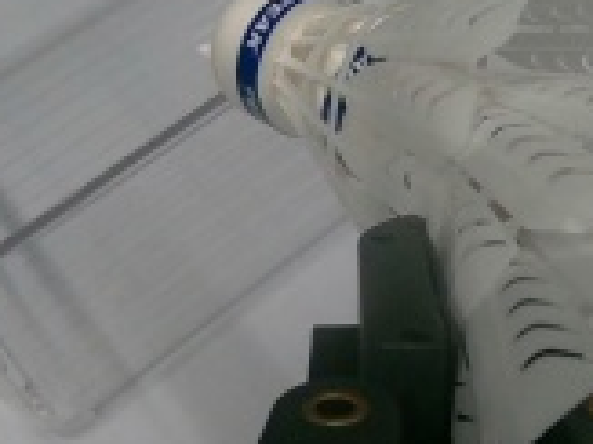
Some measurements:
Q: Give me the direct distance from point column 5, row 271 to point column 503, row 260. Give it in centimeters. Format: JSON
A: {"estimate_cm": 11.4}
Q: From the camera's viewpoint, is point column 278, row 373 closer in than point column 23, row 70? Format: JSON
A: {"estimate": true}
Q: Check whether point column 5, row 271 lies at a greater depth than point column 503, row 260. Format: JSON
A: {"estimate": true}
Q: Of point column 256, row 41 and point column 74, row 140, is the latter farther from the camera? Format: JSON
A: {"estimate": true}
